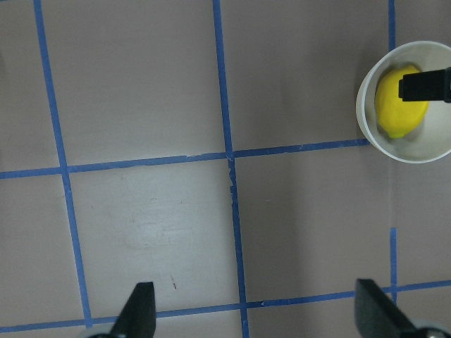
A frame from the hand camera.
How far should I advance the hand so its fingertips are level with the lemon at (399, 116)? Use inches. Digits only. 11
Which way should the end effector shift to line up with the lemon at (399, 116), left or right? right
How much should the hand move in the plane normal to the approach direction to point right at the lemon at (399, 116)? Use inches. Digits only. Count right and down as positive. (8, -4)
